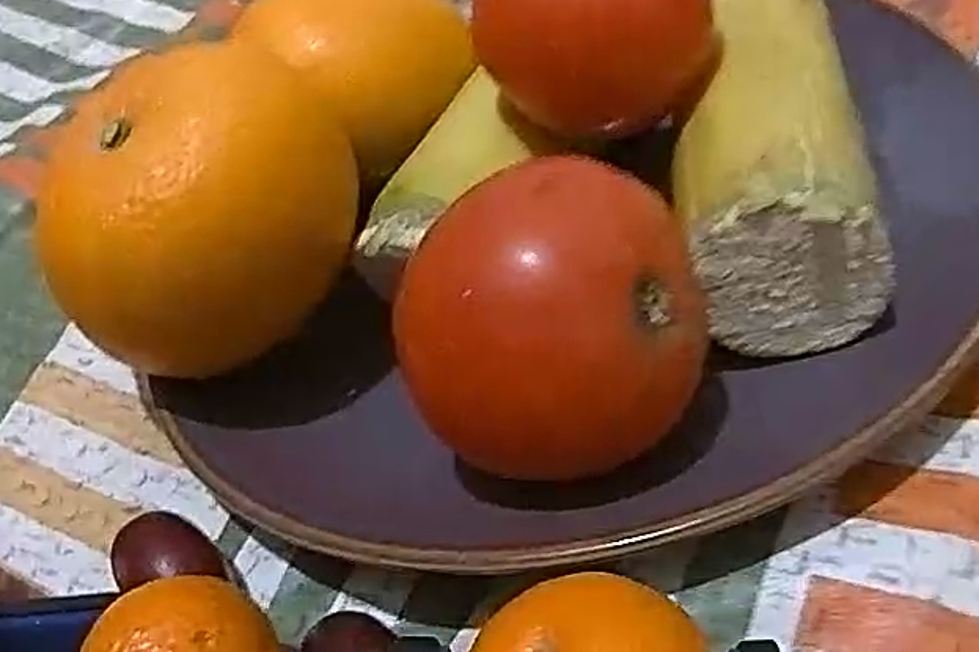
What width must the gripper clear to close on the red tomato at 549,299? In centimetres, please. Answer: 5
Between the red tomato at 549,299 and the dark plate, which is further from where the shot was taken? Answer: dark plate
